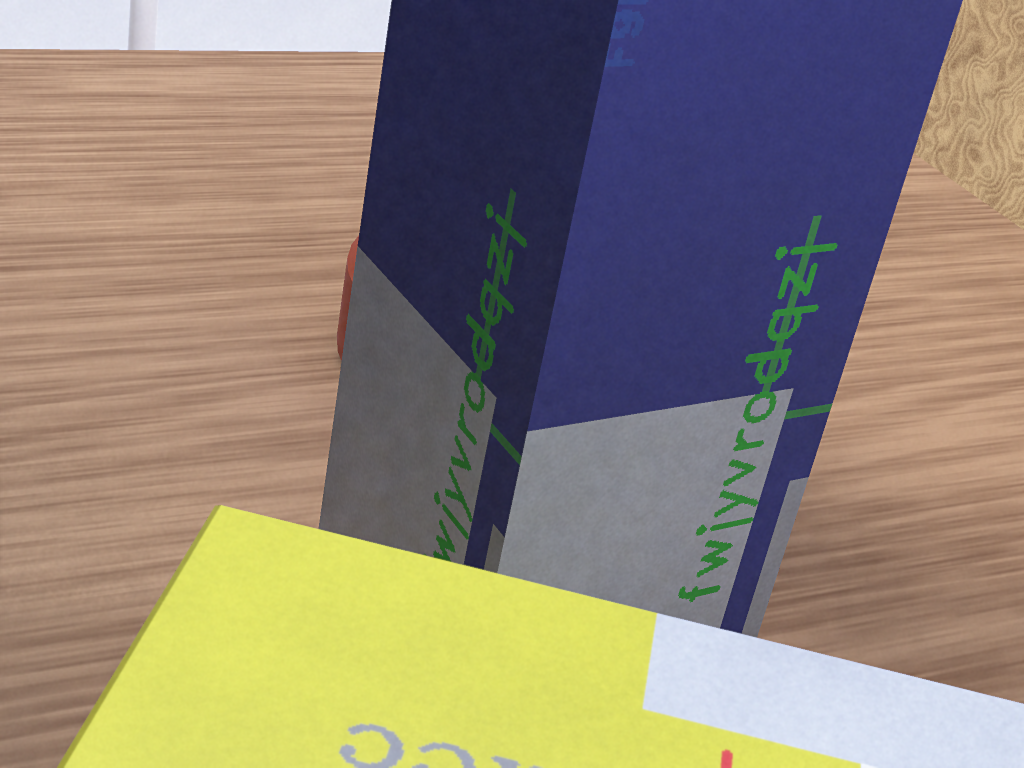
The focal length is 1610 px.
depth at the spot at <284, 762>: 127 mm
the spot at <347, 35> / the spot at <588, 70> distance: 3183 mm
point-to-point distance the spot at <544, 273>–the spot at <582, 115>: 27 mm
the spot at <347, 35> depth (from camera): 3327 mm
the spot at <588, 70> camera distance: 236 mm
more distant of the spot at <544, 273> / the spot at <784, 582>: the spot at <784, 582>
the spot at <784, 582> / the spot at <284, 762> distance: 319 mm
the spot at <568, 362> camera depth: 260 mm
